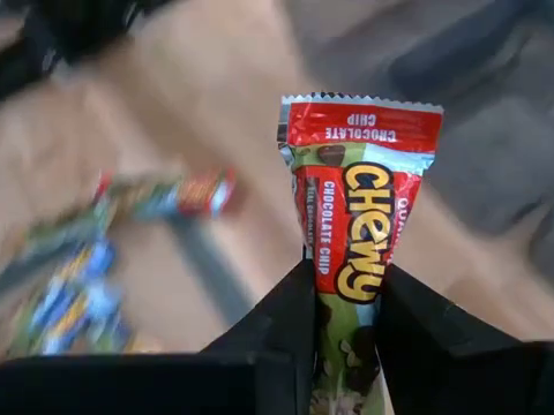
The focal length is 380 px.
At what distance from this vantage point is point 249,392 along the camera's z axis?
36mm

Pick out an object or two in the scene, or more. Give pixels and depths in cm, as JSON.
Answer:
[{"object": "red-and-green granola bar", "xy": [358, 197], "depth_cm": 9.3}]

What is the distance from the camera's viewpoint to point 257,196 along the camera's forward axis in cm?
33.7

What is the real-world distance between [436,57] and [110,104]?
1.127 feet

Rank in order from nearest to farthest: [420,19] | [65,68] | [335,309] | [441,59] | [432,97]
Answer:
[335,309] → [441,59] → [432,97] → [420,19] → [65,68]

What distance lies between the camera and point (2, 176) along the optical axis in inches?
16.45

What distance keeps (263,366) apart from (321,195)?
0.202 feet

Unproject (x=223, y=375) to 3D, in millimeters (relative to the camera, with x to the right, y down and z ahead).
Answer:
(-5, 16, 35)

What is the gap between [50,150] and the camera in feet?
1.378

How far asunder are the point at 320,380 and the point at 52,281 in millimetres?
295

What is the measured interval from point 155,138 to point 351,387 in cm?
35.1

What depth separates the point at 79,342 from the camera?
29.7 cm

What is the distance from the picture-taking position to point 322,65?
387 mm

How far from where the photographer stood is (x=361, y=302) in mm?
90

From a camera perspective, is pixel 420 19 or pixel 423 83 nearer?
pixel 423 83

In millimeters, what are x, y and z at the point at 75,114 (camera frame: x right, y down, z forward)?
(-225, -104, 437)

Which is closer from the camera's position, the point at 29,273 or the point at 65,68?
the point at 29,273

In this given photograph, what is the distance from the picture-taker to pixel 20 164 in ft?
1.379
